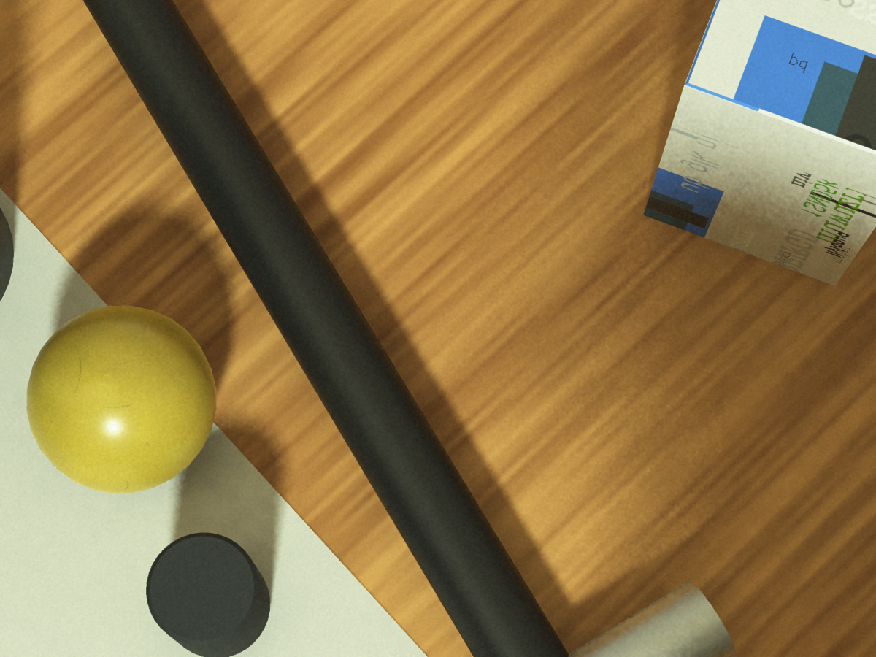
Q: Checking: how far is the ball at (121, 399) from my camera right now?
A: 0.611 m, roughly.
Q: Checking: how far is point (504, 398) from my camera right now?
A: 0.669 m, roughly.
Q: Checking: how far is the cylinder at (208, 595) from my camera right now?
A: 0.609 m, roughly.
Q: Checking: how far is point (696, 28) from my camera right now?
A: 0.699 m, roughly.
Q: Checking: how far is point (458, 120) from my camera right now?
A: 0.691 m, roughly.
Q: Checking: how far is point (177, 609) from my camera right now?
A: 0.608 m, roughly.
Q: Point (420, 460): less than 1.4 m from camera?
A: Yes.
